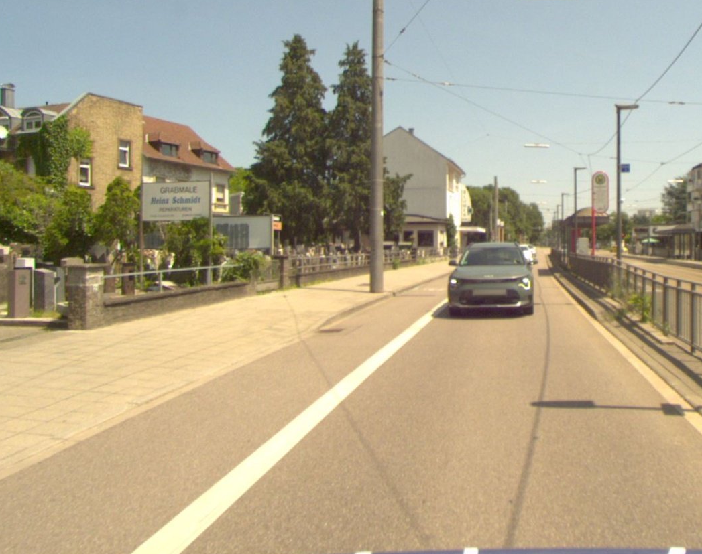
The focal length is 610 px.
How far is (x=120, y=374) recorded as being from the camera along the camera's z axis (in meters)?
8.41

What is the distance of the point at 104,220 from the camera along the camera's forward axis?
1694cm

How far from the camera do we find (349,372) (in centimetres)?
829

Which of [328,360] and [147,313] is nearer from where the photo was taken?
[328,360]

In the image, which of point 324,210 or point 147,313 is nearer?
point 147,313

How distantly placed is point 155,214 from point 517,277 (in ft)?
31.5

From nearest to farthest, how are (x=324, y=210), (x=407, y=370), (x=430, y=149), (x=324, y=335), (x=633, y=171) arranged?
(x=407, y=370)
(x=324, y=335)
(x=633, y=171)
(x=324, y=210)
(x=430, y=149)

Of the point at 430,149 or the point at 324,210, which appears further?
the point at 430,149

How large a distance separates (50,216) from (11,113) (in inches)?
1320

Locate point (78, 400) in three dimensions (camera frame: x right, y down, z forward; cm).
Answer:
(-274, 129, 725)

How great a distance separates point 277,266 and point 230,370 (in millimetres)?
10036

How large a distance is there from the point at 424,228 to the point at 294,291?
4099cm

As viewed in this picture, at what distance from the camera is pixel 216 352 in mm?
9948

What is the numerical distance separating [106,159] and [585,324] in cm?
4406

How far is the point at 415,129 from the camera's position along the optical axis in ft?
225

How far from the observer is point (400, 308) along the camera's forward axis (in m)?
15.9

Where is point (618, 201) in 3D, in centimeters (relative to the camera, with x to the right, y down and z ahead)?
(639, -178, 1341)

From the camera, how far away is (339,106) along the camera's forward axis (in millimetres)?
43491

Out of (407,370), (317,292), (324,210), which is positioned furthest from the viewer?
(324,210)

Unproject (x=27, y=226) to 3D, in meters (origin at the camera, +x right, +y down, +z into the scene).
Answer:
(-8.53, -1.47, 18.95)

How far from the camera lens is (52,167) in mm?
45192

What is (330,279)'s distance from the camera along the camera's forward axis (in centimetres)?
2258

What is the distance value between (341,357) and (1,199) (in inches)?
603
